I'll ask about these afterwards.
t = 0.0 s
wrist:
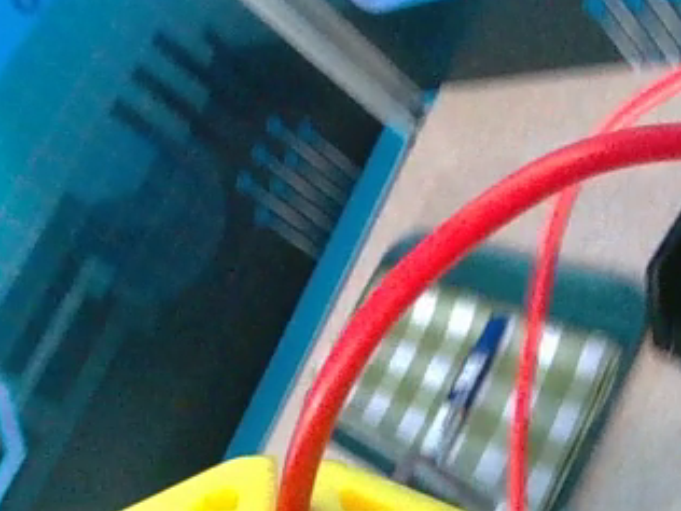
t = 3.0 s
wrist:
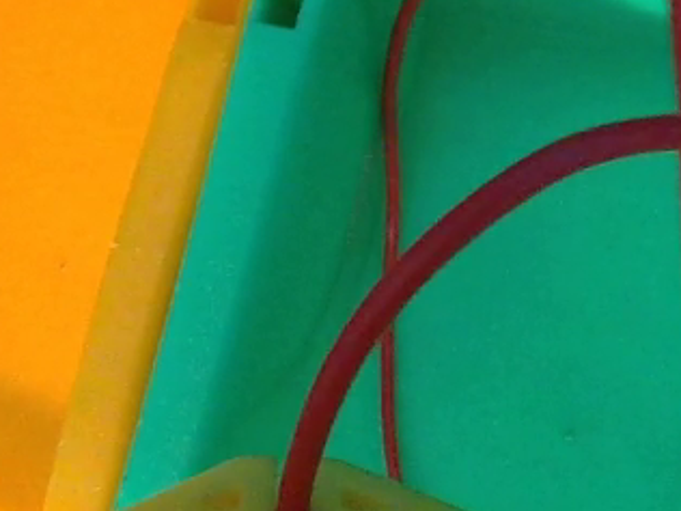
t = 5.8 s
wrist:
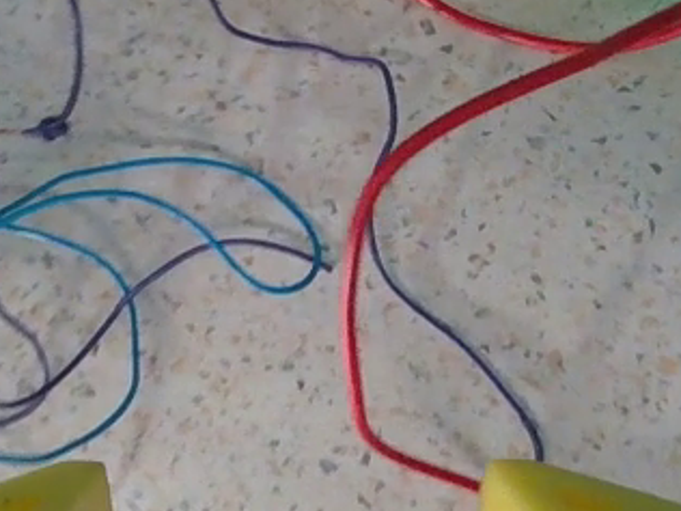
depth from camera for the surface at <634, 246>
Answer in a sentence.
The depth is 19.9 cm.

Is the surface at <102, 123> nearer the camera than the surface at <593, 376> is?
no

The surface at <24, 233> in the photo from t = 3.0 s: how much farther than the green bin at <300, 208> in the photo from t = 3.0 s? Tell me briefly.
7.9 cm.

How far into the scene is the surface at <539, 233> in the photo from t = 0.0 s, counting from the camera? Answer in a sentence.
That's 75.7 cm.

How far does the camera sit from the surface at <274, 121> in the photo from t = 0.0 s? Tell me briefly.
93.7 cm.

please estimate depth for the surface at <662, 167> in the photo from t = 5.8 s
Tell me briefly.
Depth: 19.8 cm.

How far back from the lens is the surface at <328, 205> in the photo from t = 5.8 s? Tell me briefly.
Looks like 21.7 cm.

